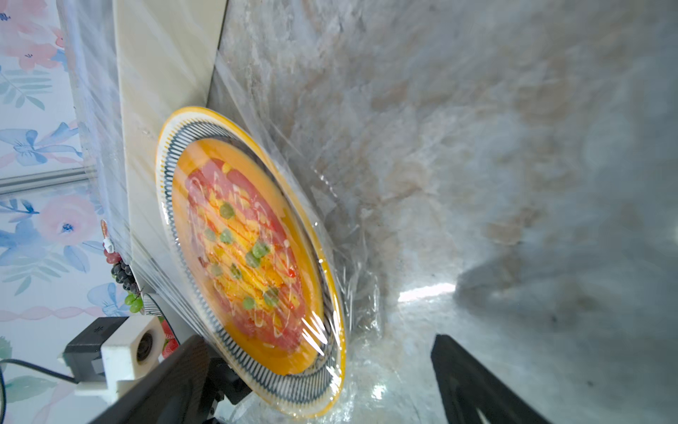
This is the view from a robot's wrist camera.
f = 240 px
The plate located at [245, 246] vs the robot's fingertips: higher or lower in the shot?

Higher

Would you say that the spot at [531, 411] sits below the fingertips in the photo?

Yes

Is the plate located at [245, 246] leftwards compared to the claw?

Yes

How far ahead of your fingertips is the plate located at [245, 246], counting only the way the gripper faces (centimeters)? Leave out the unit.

8.4

